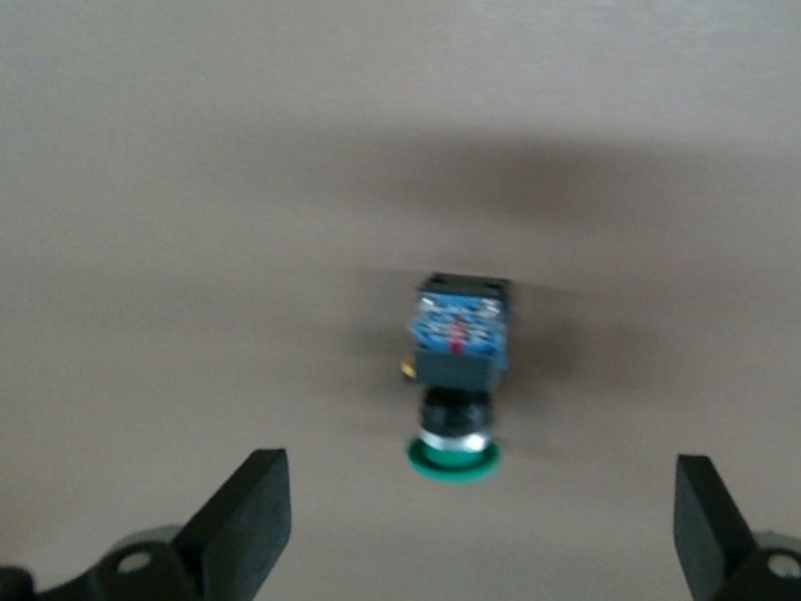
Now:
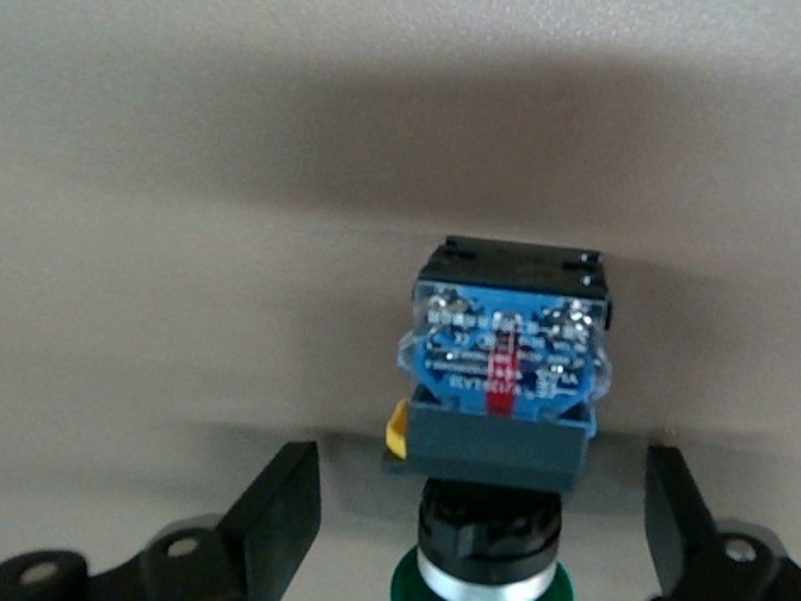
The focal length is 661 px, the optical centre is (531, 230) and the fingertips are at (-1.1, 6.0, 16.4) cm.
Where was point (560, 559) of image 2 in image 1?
[494, 428]
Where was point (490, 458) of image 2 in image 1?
[452, 374]
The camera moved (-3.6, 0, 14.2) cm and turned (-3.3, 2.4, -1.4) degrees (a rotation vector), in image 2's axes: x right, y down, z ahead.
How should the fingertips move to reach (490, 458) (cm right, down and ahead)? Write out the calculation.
Match in image 1: (452, 374)
Lens distortion: small
With the camera's turn undone = (452, 374) rotated by (3.3, -2.4, 1.4) degrees = (422, 333)
Shift in y = 333 - 458 = -125 px
Pixels from centre = 333 - 230 = 103 px
Depth = (focal length · move down - pixels from centre · move ahead) / shift = (661 · 0 - 103 · 14.2) / (-125) = (0 - 1462.6) / (-125) = -1462.6 / (-125) = 11.7 cm
Right of the camera = (x - centre x) · depth / focal length = (490 - 531) · 11.7 / 661 = -0.7 cm
Down from the camera = (y - centre y) · depth / focal length = (458 - 230) · 11.7 / 661 = 4.0 cm
Offset = (right, down, depth) - fingertips = (-0.7, 4.0, 11.7) - (-1.1, 6.0, 16.4) = (0.4, -2.0, -4.7) cm
Between the fingers? no
